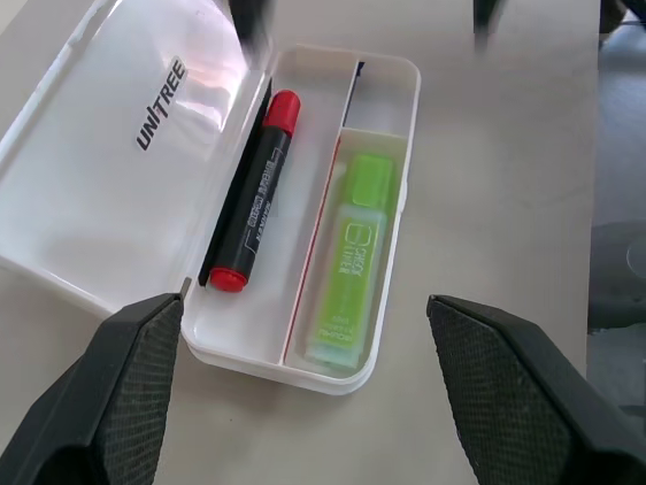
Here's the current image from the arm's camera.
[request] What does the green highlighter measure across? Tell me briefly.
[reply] Close to 2.4 cm.
